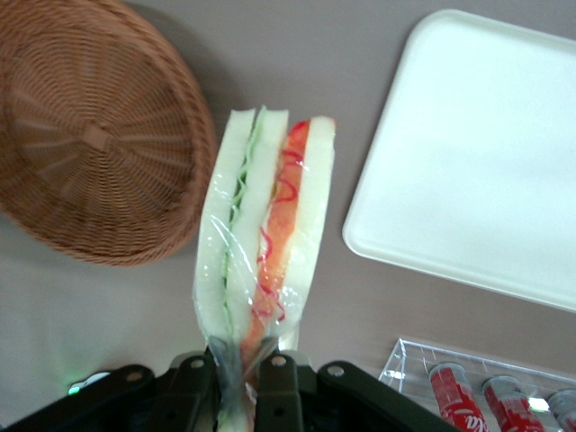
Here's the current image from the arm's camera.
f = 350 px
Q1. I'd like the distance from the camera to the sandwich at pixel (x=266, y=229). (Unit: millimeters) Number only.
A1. 137

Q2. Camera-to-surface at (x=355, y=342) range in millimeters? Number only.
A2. 512

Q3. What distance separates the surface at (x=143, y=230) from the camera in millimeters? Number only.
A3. 429

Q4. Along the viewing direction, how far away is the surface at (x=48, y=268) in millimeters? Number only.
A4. 512

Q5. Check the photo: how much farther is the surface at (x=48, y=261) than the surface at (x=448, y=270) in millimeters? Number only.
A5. 73

